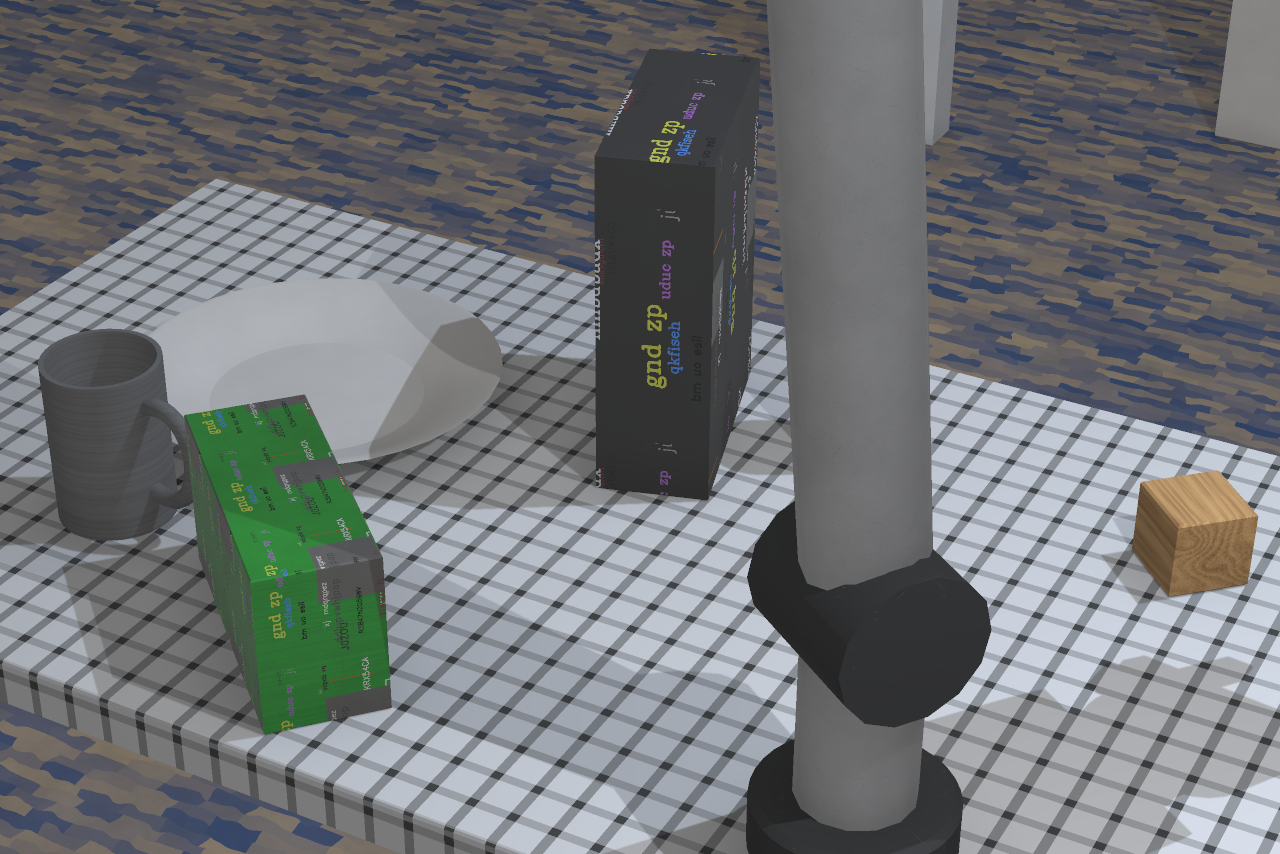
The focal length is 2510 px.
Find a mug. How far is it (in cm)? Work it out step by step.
Location: (112, 434)
Endpoints: (102, 329), (131, 537)
Span in the image = sqrt((131 - 102)^2 + (537 - 329)^2) = 210 px
Physical span: about 11.8 cm
Distance from the camera = focal length * physical span / span in the image = 2510 * 11.8 / 210 = 141.0 cm
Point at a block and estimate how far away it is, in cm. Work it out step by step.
Location: (1194, 533)
Endpoints: (1133, 542), (1256, 524)
Span in the image = sqrt((1256 - 1133)^2 + (542 - 524)^2) = 124 px
Physical span: about 7.0 cm
Distance from the camera = focal length * physical span / span in the image = 2510 * 7.0 / 124 = 141.7 cm
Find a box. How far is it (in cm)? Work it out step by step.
Location: (674, 271)
Endpoints: (665, 495), (679, 51)
Span in the image = sqrt((679 - 665)^2 + (495 - 51)^2) = 444 px
Physical span: about 25.7 cm
Distance from the camera = focal length * physical span / span in the image = 2510 * 25.7 / 444 = 145.3 cm
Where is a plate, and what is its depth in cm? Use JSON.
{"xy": [337, 355], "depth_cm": 157.8}
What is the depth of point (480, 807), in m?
1.213
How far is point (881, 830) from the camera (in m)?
1.146
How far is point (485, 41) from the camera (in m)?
3.792
